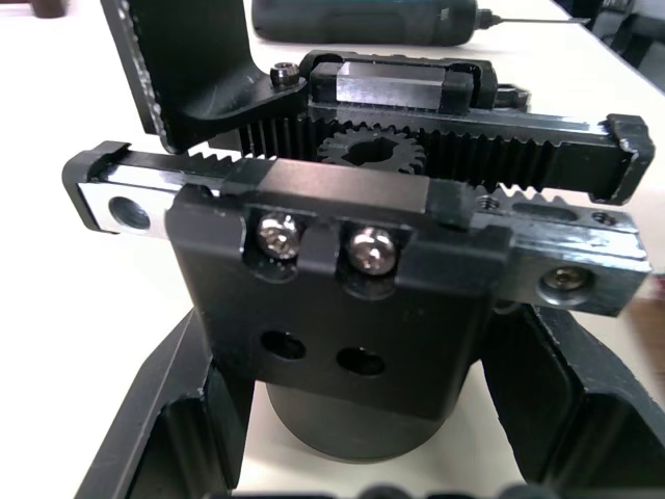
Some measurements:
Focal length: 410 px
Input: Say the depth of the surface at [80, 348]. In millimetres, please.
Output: approximately 103 millimetres
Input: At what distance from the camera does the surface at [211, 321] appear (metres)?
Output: approximately 0.057 metres
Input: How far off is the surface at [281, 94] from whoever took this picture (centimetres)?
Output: approximately 6.9 centimetres
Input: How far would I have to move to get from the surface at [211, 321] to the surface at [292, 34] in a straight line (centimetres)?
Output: approximately 29.4 centimetres
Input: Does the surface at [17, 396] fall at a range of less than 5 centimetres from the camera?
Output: no
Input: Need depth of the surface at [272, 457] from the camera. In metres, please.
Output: approximately 0.088 metres
